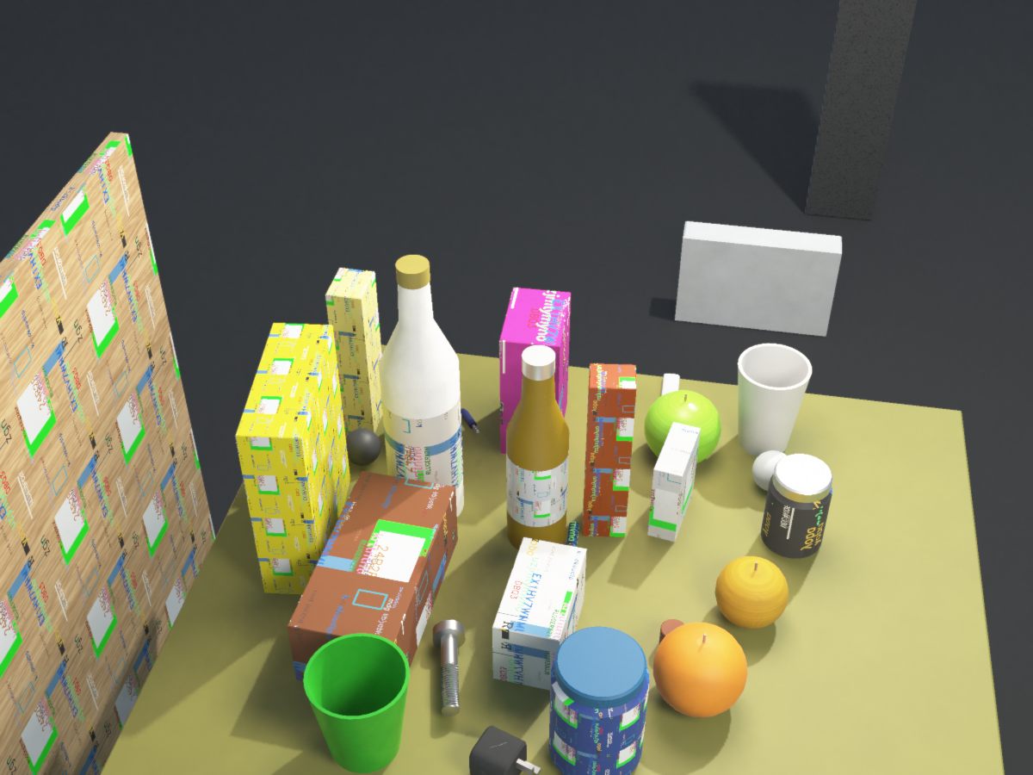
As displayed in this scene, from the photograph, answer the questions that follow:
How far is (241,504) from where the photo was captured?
1.359 metres

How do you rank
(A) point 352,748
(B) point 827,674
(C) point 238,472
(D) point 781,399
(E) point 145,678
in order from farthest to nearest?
(C) point 238,472 → (E) point 145,678 → (D) point 781,399 → (B) point 827,674 → (A) point 352,748

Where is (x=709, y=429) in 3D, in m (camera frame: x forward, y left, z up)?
(1.361, -0.201, -0.043)

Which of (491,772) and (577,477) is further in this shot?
(577,477)

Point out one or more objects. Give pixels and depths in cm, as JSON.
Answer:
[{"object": "bottle", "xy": [537, 455], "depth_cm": 121.8}, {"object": "cup", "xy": [768, 404], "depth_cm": 135.3}]

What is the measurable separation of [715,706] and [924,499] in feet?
1.266

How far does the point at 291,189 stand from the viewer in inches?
127.89

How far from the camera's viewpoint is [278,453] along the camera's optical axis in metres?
1.144

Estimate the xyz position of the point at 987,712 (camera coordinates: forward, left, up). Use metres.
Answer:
(1.161, -0.418, -0.289)

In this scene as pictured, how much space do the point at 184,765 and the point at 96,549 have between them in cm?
44.3

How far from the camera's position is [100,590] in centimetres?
151.4

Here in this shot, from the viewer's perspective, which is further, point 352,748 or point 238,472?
point 238,472

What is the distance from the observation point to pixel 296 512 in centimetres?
119.1

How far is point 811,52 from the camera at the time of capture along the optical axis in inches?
150.58

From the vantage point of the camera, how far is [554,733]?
42.81 inches

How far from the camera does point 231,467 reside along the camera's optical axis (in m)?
2.485

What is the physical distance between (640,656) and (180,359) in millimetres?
1881

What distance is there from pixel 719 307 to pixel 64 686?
67.21 inches
